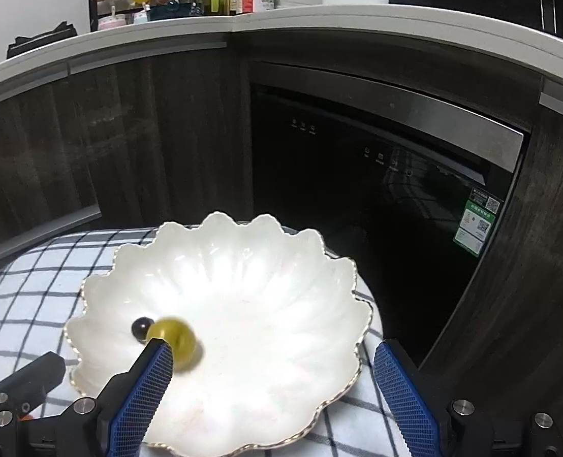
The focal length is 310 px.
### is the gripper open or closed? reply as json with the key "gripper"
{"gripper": "open"}

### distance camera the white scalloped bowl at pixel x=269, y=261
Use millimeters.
368

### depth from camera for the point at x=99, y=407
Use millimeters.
65

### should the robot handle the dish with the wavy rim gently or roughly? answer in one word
gently

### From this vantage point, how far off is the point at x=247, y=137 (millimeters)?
783

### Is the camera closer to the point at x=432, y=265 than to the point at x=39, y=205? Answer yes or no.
Yes

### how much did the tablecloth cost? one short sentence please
i can't tell the tablecloth's price from a photo.

